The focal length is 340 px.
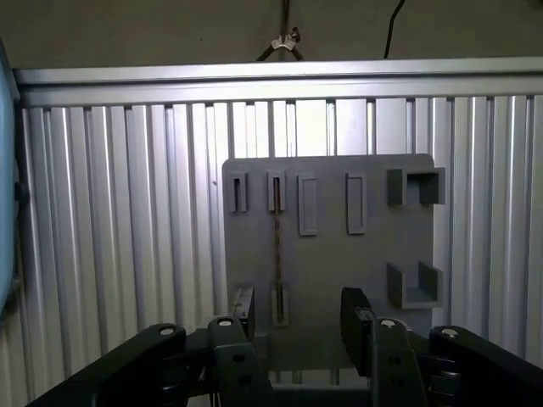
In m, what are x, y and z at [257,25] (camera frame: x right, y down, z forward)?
(-0.046, -0.577, 1.055)

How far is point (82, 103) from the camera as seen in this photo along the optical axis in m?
0.324

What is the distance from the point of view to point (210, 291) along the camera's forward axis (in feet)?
1.121

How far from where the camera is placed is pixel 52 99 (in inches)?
12.75

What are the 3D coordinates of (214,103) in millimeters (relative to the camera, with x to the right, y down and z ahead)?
(-57, -102, 328)

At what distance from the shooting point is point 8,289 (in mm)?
303

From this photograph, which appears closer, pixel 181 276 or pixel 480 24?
pixel 181 276

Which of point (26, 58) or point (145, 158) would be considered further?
point (26, 58)

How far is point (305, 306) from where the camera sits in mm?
337

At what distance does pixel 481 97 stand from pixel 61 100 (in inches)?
16.27

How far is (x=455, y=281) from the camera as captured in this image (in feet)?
1.122

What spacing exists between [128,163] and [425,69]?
1.006 ft

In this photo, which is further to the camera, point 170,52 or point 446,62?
point 170,52

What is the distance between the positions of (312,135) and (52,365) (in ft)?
1.176

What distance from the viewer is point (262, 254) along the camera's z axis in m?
0.331

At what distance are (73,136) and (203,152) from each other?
0.423ft

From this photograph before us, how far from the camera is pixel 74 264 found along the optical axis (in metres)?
0.337

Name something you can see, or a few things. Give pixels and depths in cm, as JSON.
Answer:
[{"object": "flat grey plastic fixture plate", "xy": [338, 255], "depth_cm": 33.2}]
